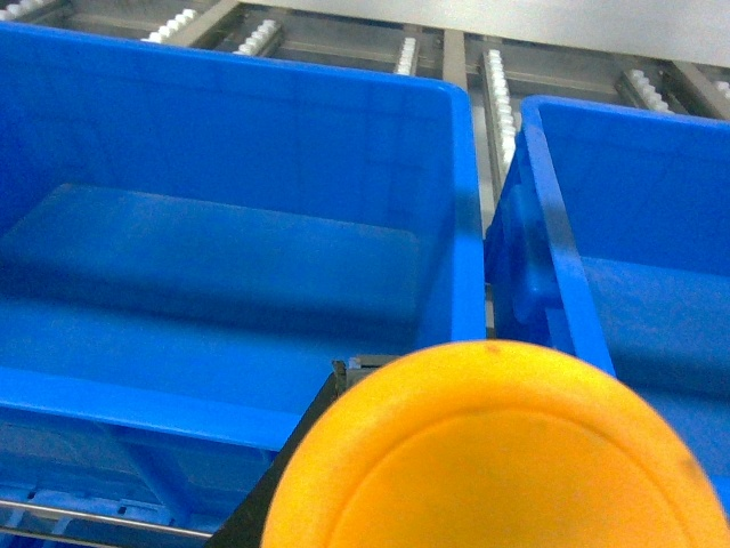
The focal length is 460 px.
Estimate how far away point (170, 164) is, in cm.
45.6
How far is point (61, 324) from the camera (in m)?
0.378
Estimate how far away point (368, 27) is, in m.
0.918
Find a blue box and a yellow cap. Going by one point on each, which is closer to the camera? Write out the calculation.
Blue box: at (607, 257), depth: about 48.2 cm
Yellow cap: at (503, 444), depth: about 6.3 cm
Comparison: 6.3 < 48.2
Closer: yellow cap
